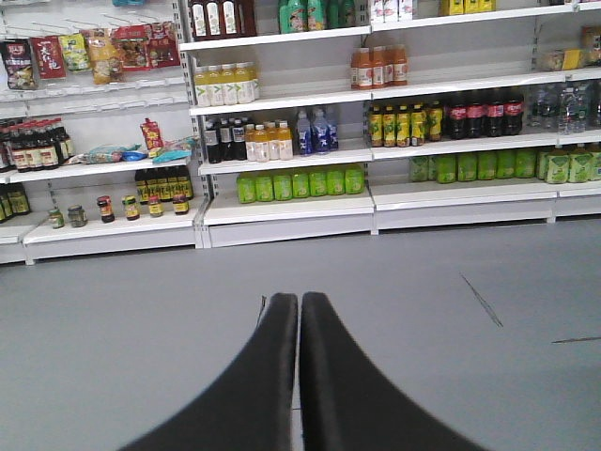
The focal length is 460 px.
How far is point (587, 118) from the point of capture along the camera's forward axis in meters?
2.397

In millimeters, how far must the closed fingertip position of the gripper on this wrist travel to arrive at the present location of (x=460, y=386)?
1422

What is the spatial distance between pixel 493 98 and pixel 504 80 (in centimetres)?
18.1

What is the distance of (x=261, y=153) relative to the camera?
2.359m

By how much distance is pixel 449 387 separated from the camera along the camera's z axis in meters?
1.371

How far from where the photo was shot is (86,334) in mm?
1811

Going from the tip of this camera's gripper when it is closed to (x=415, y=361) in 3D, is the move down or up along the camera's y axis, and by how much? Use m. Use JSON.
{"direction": "down", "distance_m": 0.449}

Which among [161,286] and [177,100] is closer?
[161,286]

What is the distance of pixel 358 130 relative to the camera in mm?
2629

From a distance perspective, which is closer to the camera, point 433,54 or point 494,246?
point 494,246

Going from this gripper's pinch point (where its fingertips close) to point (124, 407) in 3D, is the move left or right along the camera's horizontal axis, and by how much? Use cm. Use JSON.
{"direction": "left", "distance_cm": 52.5}

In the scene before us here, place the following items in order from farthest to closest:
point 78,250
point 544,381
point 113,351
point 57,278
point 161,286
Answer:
point 78,250, point 57,278, point 161,286, point 113,351, point 544,381

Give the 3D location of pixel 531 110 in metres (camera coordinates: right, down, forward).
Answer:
(1.250, -0.545, 2.506)

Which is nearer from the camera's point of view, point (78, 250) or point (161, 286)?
point (161, 286)

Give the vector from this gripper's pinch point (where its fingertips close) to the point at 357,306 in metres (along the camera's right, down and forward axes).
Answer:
(0.232, 0.341, 1.692)

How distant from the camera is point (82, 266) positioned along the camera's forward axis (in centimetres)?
239.4

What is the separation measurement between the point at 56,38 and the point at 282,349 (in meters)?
2.810

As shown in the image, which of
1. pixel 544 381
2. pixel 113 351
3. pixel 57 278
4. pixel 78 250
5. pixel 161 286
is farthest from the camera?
pixel 78 250

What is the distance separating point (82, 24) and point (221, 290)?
1599mm

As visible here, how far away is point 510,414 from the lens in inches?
49.49

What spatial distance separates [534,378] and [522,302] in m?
0.423

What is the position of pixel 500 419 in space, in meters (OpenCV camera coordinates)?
(0.541, 0.553, 1.247)

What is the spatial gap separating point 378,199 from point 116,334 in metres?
1.407

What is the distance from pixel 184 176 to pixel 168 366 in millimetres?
1292

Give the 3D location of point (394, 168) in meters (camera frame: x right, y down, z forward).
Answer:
(0.561, -0.250, 2.687)

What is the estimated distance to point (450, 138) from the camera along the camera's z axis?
246.0 cm

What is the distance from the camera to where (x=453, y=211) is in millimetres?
2381
